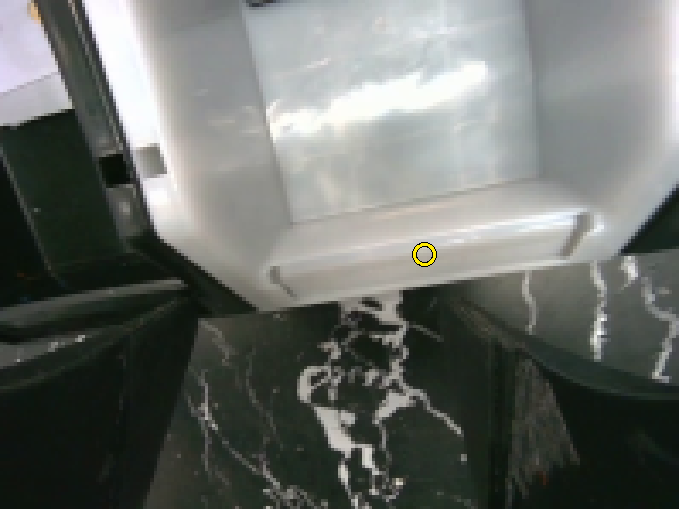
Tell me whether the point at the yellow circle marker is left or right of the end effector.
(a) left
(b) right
b
